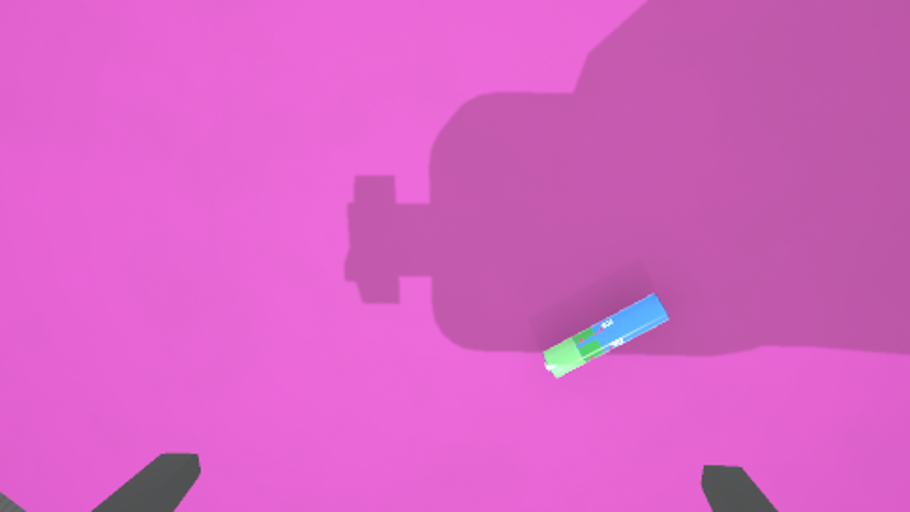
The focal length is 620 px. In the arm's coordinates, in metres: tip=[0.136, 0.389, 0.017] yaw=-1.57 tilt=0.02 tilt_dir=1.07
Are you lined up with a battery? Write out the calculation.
Battery: at (605, 334)
Spot straight below the gripper: (477, 309)
Offset right in the image ≈ 0.044 m
Offset up in the image ≈ -0.005 m
Image right, in the arm's axes = (cos(yaw), sin(yaw)) = (cos(-1.57), sin(-1.57)) = (0.001, -1.000)
Image up, in the arm's axes = (-sin(yaw), cos(yaw)) = (1.000, 0.001)
Move = offset right * image right + offset up * image up = 0.044 * (0.001, -1.000) + (-0.005) * (1.000, 0.001) = (-0.005, -0.044) m
New position = tip + move = (0.136, 0.389) + (-0.005, -0.044) = (0.131, 0.345) m
Length of the move = sqrt((-0.005)^2 + (-0.044)^2) = 0.044 m
Lined up (within 0.02 m)? 0.044 >= 0.02, so no
